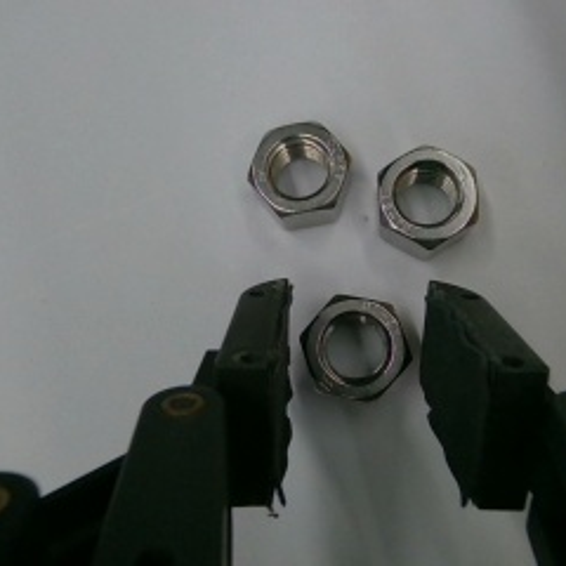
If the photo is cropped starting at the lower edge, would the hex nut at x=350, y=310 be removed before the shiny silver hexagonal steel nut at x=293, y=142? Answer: yes
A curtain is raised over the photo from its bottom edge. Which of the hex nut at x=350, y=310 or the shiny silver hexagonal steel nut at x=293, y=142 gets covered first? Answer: the hex nut
